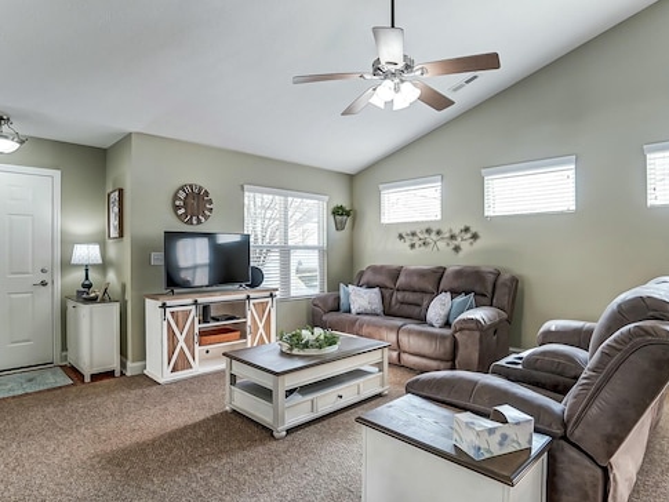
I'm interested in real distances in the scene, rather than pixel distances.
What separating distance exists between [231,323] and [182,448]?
1.91 meters

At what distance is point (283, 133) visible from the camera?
4688 millimetres

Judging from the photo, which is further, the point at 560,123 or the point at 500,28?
the point at 560,123

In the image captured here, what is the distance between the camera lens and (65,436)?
9.47 ft

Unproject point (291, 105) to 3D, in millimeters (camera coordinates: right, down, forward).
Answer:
(-432, -1485, 4130)

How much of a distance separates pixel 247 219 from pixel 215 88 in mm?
1846

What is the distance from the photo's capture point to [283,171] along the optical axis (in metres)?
5.52

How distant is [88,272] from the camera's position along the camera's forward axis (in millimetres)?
4753

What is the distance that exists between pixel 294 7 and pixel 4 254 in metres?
3.85

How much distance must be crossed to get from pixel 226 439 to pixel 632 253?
3.86 meters

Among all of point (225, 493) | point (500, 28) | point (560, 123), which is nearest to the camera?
point (225, 493)

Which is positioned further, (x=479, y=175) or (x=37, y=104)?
(x=479, y=175)

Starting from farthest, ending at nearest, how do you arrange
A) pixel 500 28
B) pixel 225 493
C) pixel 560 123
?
pixel 560 123 > pixel 500 28 > pixel 225 493

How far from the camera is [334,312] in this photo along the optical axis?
205 inches

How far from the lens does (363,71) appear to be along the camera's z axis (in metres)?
3.75

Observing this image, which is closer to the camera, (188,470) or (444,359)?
(188,470)

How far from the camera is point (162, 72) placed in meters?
3.32

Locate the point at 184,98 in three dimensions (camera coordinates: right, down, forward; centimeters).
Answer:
(-137, -140, 373)

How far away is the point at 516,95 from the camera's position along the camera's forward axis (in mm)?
4530

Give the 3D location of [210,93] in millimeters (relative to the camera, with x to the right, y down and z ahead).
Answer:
(-1131, -1446, 3717)

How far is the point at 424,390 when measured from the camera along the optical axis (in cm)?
197

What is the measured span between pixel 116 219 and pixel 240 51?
2.38m

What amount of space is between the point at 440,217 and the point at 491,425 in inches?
159
